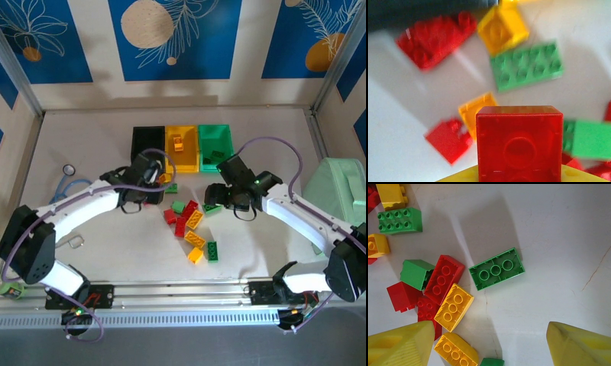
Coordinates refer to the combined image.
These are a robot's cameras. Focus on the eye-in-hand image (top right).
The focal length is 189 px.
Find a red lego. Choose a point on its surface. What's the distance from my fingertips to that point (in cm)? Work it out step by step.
Where the fingertips would meet: pixel (520, 175), depth ≈ 9.4 cm
Red lego: pixel (519, 158), depth ≈ 7.0 cm
Forward = object depth - fingertip depth = 7.0 - 9.4 = -2.4 cm
Right of the fingertips ≈ -0.1 cm
Down from the fingertips ≈ -1.5 cm
Distance = √(forward² + right² + down²) = √((-2.4)² + (-0.1)² + (-1.5)²) = 2.8 cm
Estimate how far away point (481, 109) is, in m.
0.076
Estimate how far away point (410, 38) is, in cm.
15.4
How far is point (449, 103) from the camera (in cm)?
17.6
